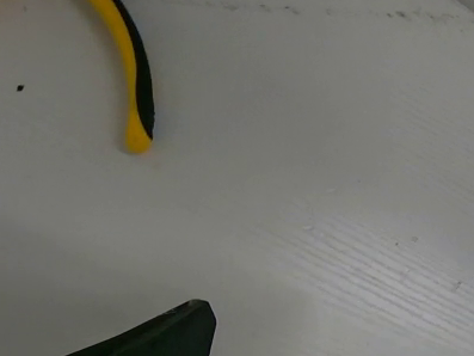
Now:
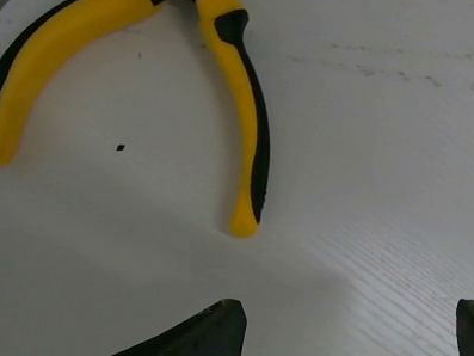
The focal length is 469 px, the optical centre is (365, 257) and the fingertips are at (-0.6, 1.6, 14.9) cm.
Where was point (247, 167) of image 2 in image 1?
[132, 89]
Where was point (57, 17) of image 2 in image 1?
out of view
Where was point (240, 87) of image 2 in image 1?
[115, 24]
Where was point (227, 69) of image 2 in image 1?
[101, 9]
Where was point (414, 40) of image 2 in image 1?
out of view
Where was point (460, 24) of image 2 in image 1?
out of view
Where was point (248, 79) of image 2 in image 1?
[121, 16]
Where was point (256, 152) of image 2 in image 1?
[137, 76]
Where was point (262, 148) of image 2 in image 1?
[142, 73]
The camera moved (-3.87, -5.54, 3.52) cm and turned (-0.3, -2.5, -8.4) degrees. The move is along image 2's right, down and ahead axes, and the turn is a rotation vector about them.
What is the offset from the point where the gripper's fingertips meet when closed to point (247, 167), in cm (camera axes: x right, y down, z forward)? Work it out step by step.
Match in image 1: (132, 89)
Lens distortion: small
Corrected for the turn = (132, 89) rotated by (0.3, 2.5, 8.4) degrees = (183, 59)
Shift in y = 59 − 167 = -108 px
Pixels from centre = 59 − 257 = -198 px
Depth = (focal length × move down − pixels from centre × move ahead) ÷ shift = (469 × (-5.54) − (-198) × 3.52) ÷ (-108) = (-2598.26 − (-696.96)) ÷ (-108) = -1901.3 ÷ (-108) = 17.6 cm
Right of the camera = (x − centre x) × depth ÷ focal length = (247 − 365) × 17.6 ÷ 469 = -4.4 cm
Down from the camera = (y − centre y) × depth ÷ focal length = (167 − 257) × 17.6 ÷ 469 = -3.4 cm
From the fingertips = (right, down, depth) − fingertips = (-4.4, -3.4, 17.6) − (-0.6, 1.6, 14.9) = (-3.8, -5.0, 2.7) cm
Would the fingertips close on that exact spot? no
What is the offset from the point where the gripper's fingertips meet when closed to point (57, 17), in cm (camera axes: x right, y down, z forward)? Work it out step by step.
Match in image 1: out of view, so can't triangulate
Estimated depth ≈ 15.6 cm
Right of the camera ≈ -10.4 cm
Down from the camera ≈ -8.1 cm
From the fingertips = (right, down, depth) − fingertips = (-10.4, -8.1, 15.6) − (-0.6, 1.6, 14.9) = (-9.8, -9.7, 0.7) cm
Would the fingertips close on that exact spot? no
